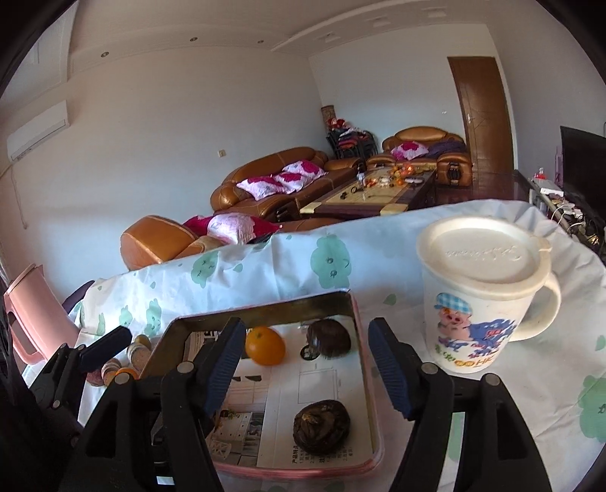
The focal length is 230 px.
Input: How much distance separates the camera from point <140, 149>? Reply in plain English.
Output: The distance between the lens and point <140, 149> is 177.8 centimetres.
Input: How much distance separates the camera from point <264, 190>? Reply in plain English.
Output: The distance between the lens and point <264, 190> is 231.5 centimetres.
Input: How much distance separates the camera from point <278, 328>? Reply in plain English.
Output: The distance between the lens and point <278, 328> is 23.4 centimetres.
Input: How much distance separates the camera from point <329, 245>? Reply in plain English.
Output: The distance between the lens and point <329, 245> is 26.3 centimetres.
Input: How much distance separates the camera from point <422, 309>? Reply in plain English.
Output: The distance between the lens and point <422, 309> is 21.0 centimetres.
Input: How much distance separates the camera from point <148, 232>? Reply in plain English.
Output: The distance between the lens and point <148, 232> is 114.5 centimetres.
